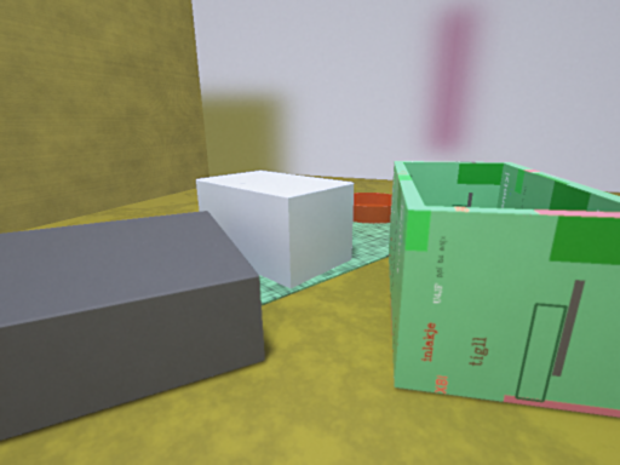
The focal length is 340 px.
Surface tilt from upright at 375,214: 3°
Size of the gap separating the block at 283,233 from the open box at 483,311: 3 cm
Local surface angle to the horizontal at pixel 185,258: 0°
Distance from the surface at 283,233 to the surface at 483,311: 14 cm
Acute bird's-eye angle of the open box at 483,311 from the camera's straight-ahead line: 12°
